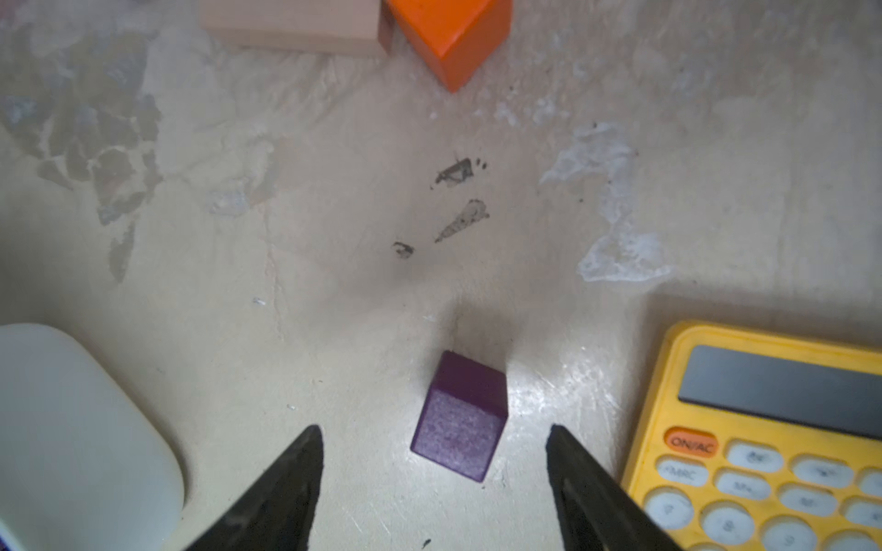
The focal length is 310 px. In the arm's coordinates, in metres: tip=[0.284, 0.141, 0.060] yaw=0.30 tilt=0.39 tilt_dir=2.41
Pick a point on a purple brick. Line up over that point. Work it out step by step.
Purple brick: pixel (460, 417)
Spot straight below the gripper: (448, 415)
Offset right in the picture ≈ 0.005 m
Offset up in the picture ≈ -0.001 m
Picture right, in the arm's axes = (cos(yaw), sin(yaw)) = (cos(0.30), sin(0.30)) = (0.955, 0.296)
Picture up, in the arm's axes = (-sin(yaw), cos(yaw)) = (-0.296, 0.955)
Move = offset right × picture right + offset up × picture up = 0.005 × (0.955, 0.296) + (-0.001) × (-0.296, 0.955) = (0.005, 0.001) m
Target = tip + move = (0.284, 0.141) + (0.005, 0.001) = (0.289, 0.142) m
Distance to move = √(0.005² + 0.001²) = 0.005 m
Lined up before the move (within 0.02 m)? 0.005 < 0.02, so yes
